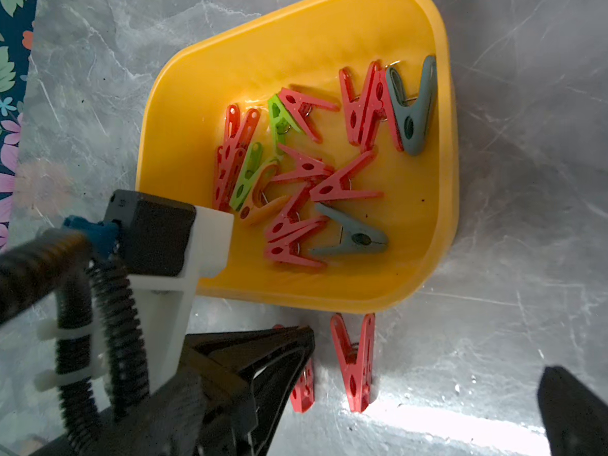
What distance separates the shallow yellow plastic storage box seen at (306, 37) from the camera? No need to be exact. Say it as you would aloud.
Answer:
twenty-two centimetres
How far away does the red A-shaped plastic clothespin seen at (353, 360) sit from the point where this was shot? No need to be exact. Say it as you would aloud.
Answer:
twenty-three centimetres
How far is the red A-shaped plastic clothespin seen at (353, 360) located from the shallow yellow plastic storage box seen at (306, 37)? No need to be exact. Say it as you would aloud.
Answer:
twenty centimetres
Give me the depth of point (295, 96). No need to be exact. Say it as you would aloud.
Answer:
twenty-six centimetres
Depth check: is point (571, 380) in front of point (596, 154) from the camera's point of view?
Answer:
yes
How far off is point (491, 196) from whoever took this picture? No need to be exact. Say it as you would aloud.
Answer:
nineteen centimetres
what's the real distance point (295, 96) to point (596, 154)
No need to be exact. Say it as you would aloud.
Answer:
twenty centimetres
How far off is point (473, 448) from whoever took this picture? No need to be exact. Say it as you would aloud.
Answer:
nineteen centimetres
